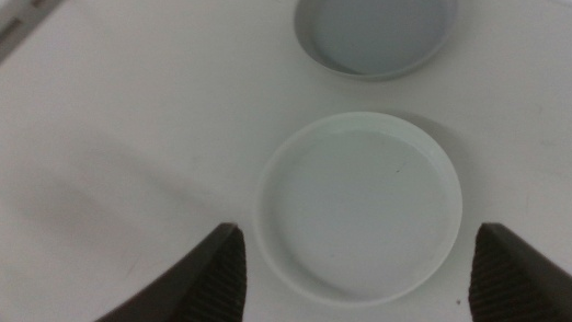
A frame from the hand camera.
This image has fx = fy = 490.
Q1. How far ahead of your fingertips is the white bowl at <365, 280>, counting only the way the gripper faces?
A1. 245 mm

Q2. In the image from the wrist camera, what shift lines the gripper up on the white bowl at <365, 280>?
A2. right: 21 mm, then down: 192 mm

